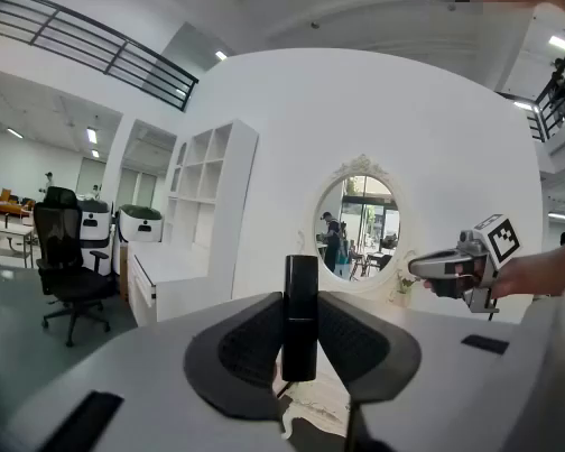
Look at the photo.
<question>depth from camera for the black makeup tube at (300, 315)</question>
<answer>4.3 in</answer>
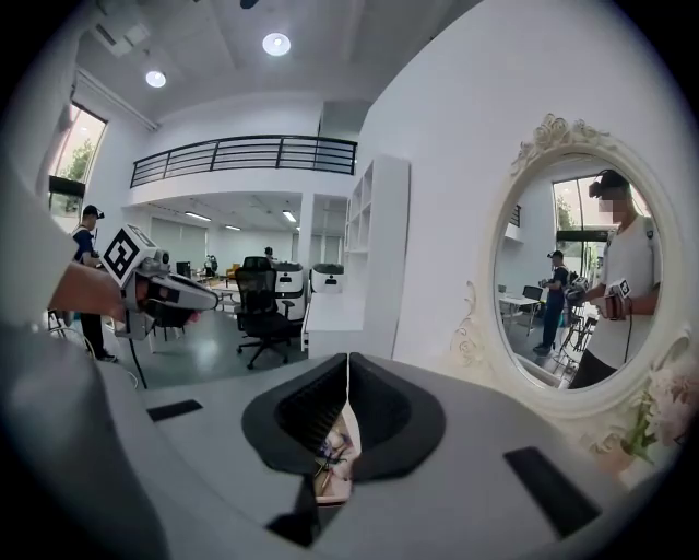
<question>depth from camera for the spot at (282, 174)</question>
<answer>113.9 in</answer>
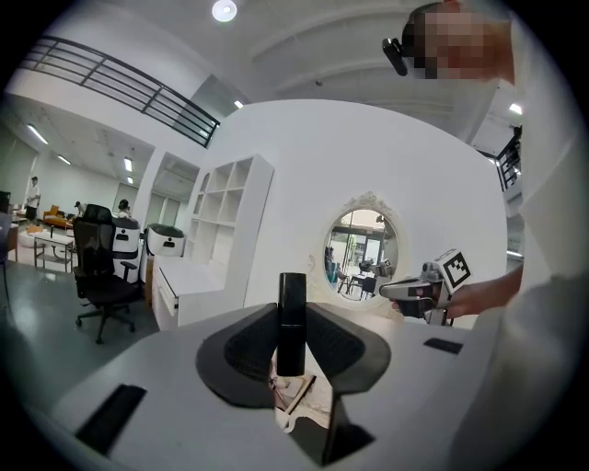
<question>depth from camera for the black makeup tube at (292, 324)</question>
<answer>3.9 in</answer>
